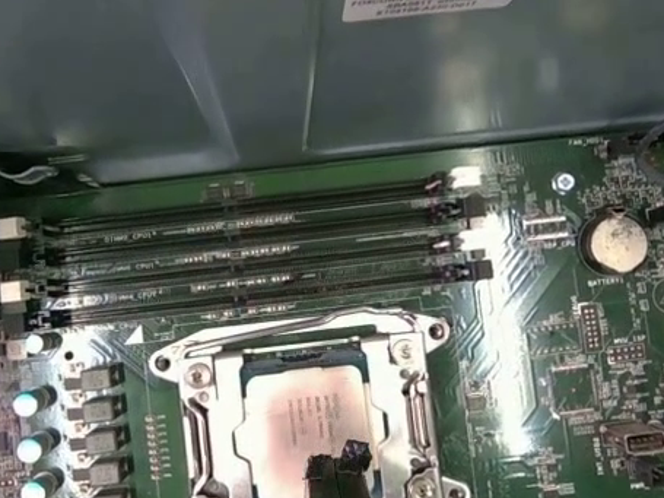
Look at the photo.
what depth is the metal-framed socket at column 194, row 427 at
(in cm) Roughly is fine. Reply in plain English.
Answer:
19cm or so.
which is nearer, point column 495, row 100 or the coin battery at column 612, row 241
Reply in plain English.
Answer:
Point column 495, row 100 is closer.
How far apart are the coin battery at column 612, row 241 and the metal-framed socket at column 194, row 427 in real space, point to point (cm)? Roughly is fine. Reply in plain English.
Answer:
About 16cm apart.
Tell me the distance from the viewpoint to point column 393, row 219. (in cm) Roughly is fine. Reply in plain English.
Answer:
About 20cm.
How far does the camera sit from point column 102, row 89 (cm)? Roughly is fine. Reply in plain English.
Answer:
Maybe 13cm.
